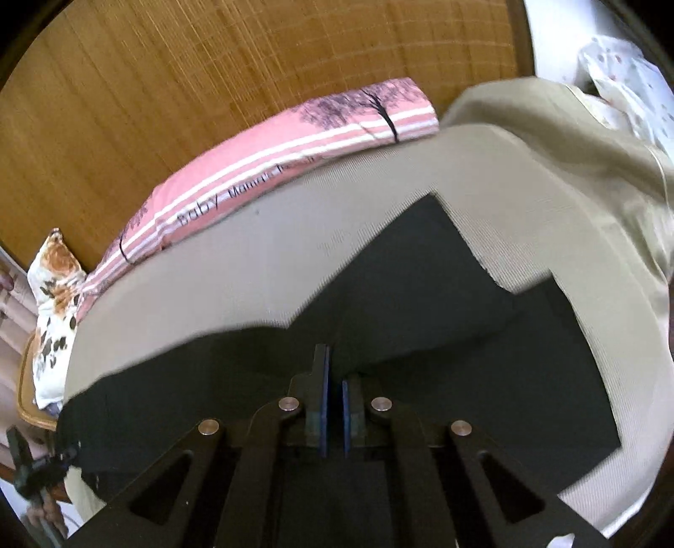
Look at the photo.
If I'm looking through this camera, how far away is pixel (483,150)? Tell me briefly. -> The camera sees pixel (483,150) at a depth of 31.7 cm.
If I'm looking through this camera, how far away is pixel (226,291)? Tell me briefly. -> The camera sees pixel (226,291) at a depth of 32.0 cm.
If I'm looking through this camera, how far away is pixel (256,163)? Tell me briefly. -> The camera sees pixel (256,163) at a depth of 35.9 cm.
